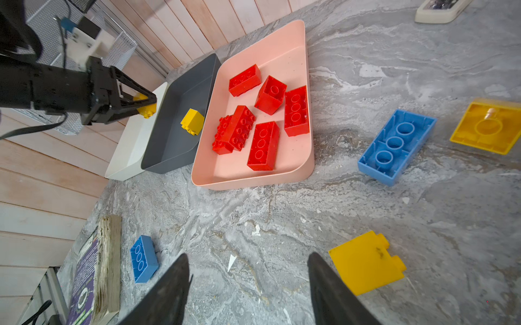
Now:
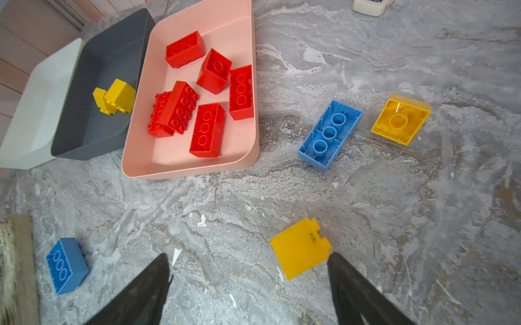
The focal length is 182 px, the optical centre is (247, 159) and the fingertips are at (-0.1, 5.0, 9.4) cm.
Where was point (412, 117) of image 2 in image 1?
[510, 122]
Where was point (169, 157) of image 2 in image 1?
[228, 171]
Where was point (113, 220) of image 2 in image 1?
[180, 224]
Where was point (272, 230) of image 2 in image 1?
[330, 246]
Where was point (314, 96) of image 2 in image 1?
[374, 109]
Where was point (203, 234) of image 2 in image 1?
[257, 243]
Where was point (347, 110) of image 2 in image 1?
[415, 119]
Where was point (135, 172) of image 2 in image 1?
[201, 181]
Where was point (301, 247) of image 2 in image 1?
[366, 261]
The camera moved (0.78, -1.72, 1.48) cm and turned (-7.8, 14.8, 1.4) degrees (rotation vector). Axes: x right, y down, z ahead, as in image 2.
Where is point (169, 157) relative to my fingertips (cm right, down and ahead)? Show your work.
In image 1: (228, 171)
Lens distortion: small, but non-square pixels can throw off triangulation
Depth by eye ~ 26.7 cm
Right of the camera = (x - centre x) * depth / focal length = (169 - 247) * 26.7 / 182 = -11.4 cm
Down from the camera = (y - centre y) * depth / focal length = (157 - 159) * 26.7 / 182 = -0.3 cm
From the fingertips = (right, down, depth) - fingertips = (-11.4, -0.3, 26.7) - (-0.1, 5.0, 9.4) = (-11.3, -5.3, 17.3) cm
Would closing now pinch that exact spot? no
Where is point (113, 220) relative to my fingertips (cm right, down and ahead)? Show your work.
In image 1: (180, 224)
Lens distortion: small
Corrected for the turn = (180, 224) rotated by (7.8, -14.8, -1.4) degrees = (126, 206)
Parallax in y = 206 - 220 = -14 px
Pixels from centre = 206 - 159 = 47 px
Depth = (focal length * move down - pixels from centre * move ahead) / parallax = (182 * (-1.72) - 47 * 1.48) / (-14) = (-313.04 - 69.56) / (-14) = -382.6 / (-14) = 27.3 cm
Right of the camera ~ -20.0 cm
Down from the camera ~ 8.7 cm
From the fingertips = (right, down, depth) - fingertips = (-20.0, 8.7, 27.3) - (-0.1, 5.0, 9.4) = (-19.9, 3.7, 17.9) cm
Would closing now pinch that exact spot? no
